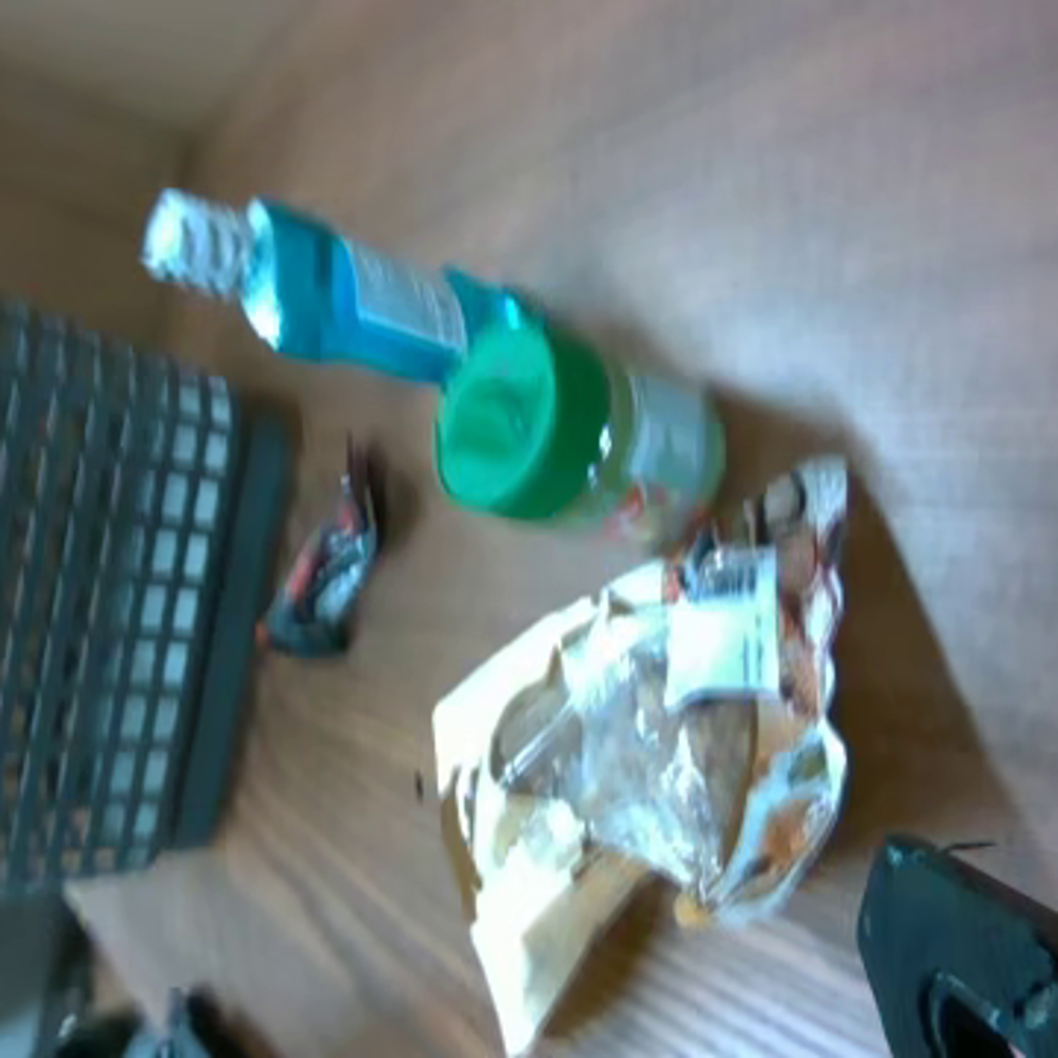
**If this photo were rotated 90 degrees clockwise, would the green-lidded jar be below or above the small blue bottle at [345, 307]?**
below

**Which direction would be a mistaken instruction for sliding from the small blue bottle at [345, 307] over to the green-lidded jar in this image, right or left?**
left

